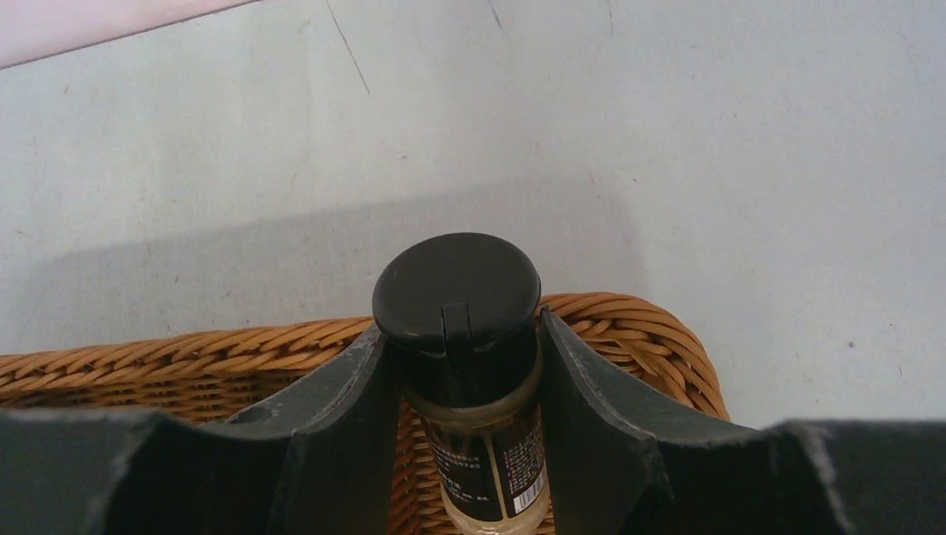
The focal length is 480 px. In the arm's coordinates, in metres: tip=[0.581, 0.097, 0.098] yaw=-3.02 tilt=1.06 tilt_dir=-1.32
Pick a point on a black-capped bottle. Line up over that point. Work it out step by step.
Black-capped bottle: pixel (454, 301)
Going straight down, the gripper lands at: (471, 321)
Offset right in the picture ≈ 0.006 m (measured parallel to the ground, though from here the point appears left of the landing spot)
Offset up in the picture ≈ 0.003 m
Picture right, in the arm's axes = (cos(yaw), sin(yaw)) = (cos(-3.02), sin(-3.02)) = (-0.993, -0.121)
Picture up, in the arm's axes = (-sin(yaw), cos(yaw)) = (0.121, -0.993)
Move = offset right · picture right + offset up · picture up = 0.006 · (-0.993, -0.121) + 0.003 · (0.121, -0.993) = (-0.006, -0.004) m
New position = tip + move = (0.581, 0.097) + (-0.006, -0.004) = (0.575, 0.093) m
Distance to move = √((-0.006)² + (-0.004)²) = 0.007 m
Already lined up (within 0.02 m)? 0.007 < 0.02, so yes
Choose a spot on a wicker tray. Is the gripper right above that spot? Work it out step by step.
Wicker tray: pixel (74, 381)
Going straight down, the gripper lands at: (471, 321)
Offset right in the picture ≈ -0.183 m
Offset up in the picture ≈ -0.024 m
Picture right, in the arm's axes = (cos(yaw), sin(yaw)) = (cos(-3.02), sin(-3.02)) = (-0.993, -0.121)
Picture up, in the arm's axes = (-sin(yaw), cos(yaw)) = (0.121, -0.993)
Move = offset right · picture right + offset up · picture up = -0.183 · (-0.993, -0.121) + (-0.024) · (0.121, -0.993) = (0.179, 0.046) m
New position = tip + move = (0.581, 0.097) + (0.179, 0.046) = (0.760, 0.143) m
Distance to move = √(0.179² + 0.046²) = 0.185 m
Lined up (within 0.02 m)? 0.185 ≥ 0.02, so no
